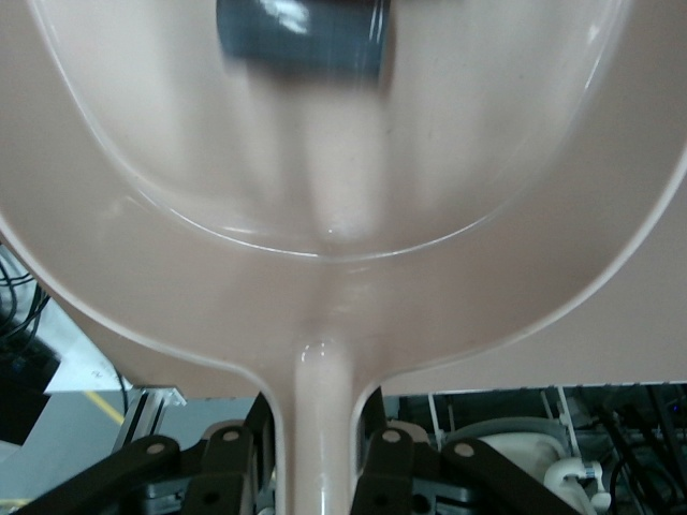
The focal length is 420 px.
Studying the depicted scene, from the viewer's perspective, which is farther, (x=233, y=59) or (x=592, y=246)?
(x=233, y=59)

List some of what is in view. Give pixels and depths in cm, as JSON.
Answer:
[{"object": "dark block", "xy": [302, 39], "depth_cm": 15.5}]

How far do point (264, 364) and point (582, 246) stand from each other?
0.117 metres

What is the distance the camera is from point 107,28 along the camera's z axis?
153 mm

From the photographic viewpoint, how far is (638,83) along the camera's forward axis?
5.35 inches

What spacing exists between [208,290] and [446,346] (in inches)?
3.67

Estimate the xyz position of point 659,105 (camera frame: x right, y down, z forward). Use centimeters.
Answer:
(9.8, -4.9, 12.9)

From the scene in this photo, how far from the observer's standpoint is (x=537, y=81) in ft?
0.519

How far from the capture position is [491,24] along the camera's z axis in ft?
0.494

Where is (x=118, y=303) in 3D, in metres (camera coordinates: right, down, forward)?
(-0.078, 0.014, 0.141)

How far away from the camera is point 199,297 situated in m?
0.160

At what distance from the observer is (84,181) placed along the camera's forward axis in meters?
0.155

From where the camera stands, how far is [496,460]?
0.105 m

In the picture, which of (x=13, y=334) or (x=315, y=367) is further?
(x=13, y=334)

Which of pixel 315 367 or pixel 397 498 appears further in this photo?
pixel 315 367

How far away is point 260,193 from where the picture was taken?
0.182 m

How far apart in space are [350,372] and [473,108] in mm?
114

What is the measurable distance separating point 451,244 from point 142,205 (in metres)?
0.132
